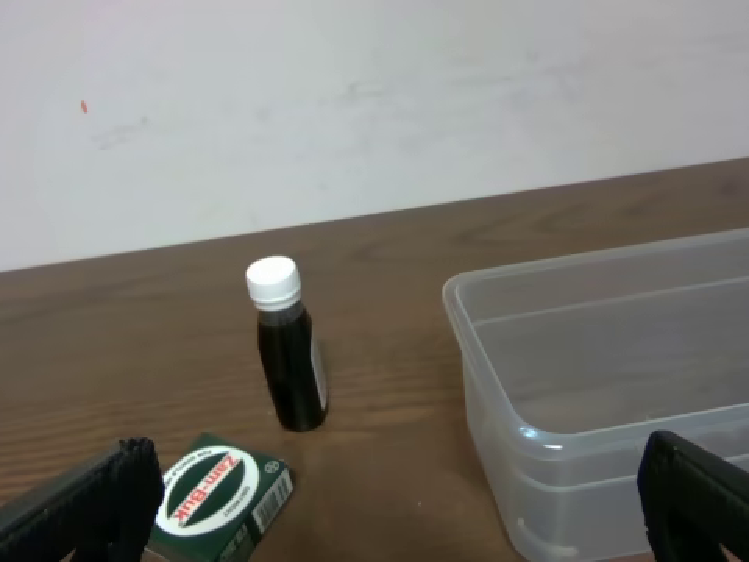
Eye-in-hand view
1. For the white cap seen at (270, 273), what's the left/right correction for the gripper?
6.8 centimetres to the left
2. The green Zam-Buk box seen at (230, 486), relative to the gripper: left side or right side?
left
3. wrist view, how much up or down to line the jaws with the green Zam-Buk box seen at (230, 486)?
15.2 centimetres down
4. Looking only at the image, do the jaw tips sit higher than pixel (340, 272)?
no
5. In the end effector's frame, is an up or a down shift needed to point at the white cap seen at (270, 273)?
down
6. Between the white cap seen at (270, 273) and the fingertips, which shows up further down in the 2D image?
the fingertips
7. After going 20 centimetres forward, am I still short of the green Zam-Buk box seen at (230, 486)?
no
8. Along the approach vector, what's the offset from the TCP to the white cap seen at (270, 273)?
19.9 centimetres
